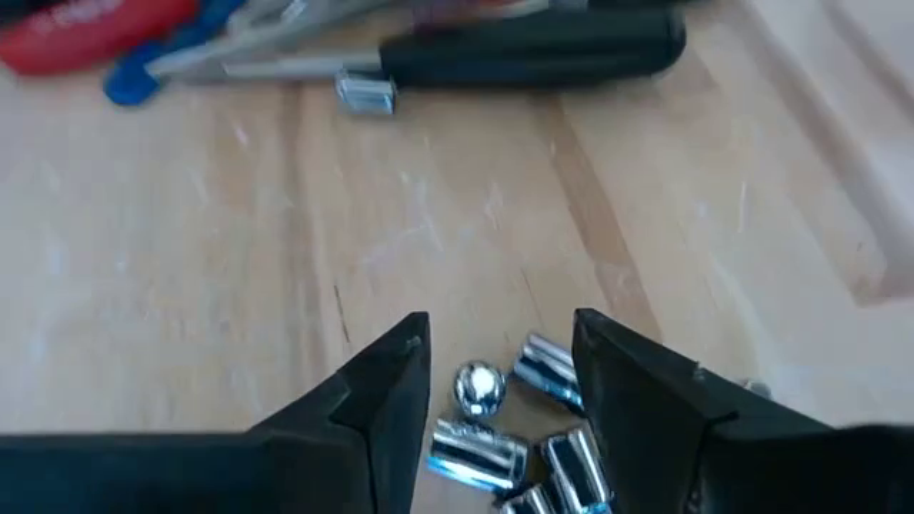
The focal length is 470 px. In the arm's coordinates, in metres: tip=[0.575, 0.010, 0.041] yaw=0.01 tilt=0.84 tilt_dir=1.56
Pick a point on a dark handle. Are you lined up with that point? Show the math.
Dark handle: at (553, 49)
Where the gripper would land, going straight down: (488, 364)
Offset right in the image ≈ 0.026 m
Offset up in the image ≈ 0.115 m
Image right, in the arm's axes = (cos(yaw), sin(yaw)) = (cos(0.01), sin(0.01)) = (1.000, 0.010)
Image up, in the arm's axes = (-sin(yaw), cos(yaw)) = (-0.010, 1.000)
Move = offset right × image right + offset up × image up = 0.026 × (1.000, 0.010) + 0.115 × (-0.010, 1.000) = (0.025, 0.115) m
Goal = tip + move = (0.575, 0.010) + (0.025, 0.115) = (0.600, 0.125) m
Distance to move = √(0.025² + 0.115²) = 0.118 m
Lined up (within 0.02 m)? 0.118 ≥ 0.02, so no
